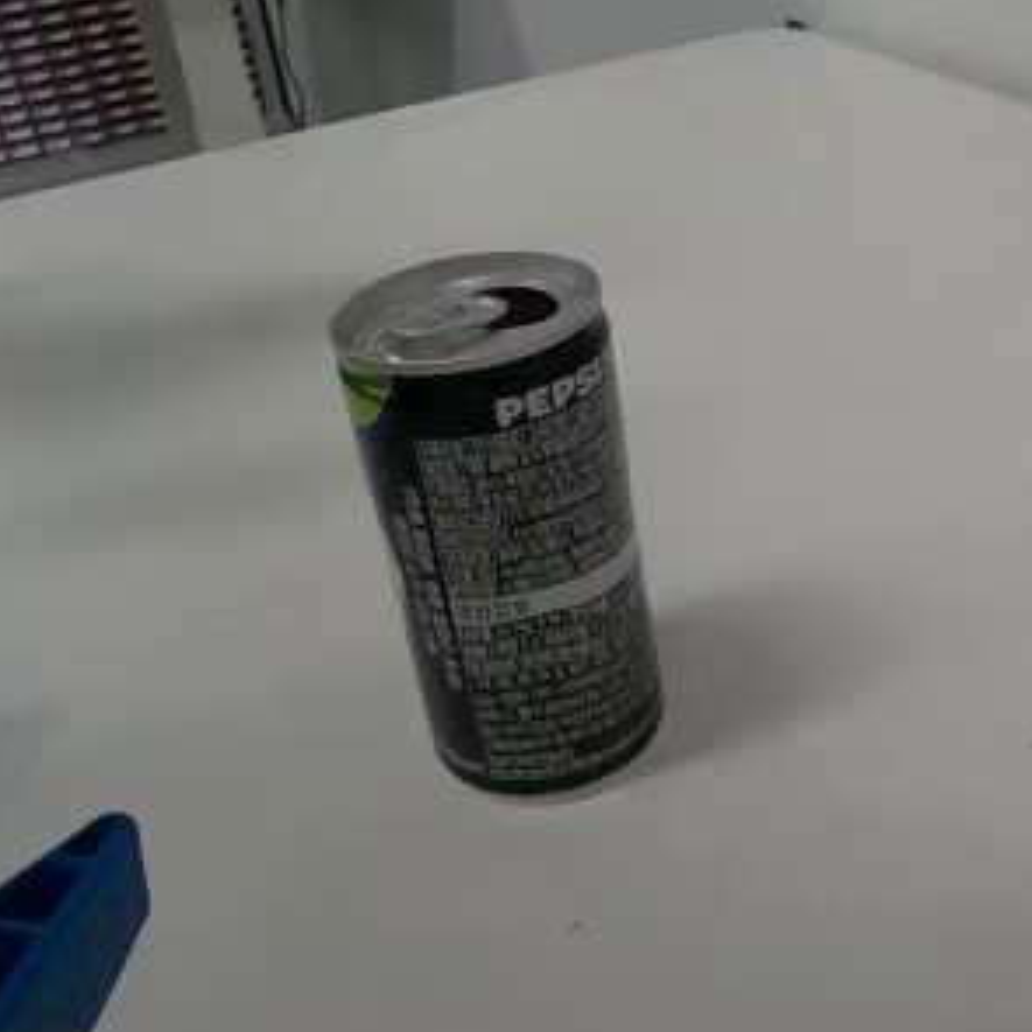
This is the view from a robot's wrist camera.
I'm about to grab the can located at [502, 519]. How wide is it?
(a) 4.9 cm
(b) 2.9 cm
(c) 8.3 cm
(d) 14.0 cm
(a) 4.9 cm
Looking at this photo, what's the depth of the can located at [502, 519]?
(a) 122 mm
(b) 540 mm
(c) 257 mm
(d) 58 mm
(c) 257 mm
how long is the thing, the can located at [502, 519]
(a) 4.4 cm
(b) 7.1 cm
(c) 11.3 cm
(c) 11.3 cm
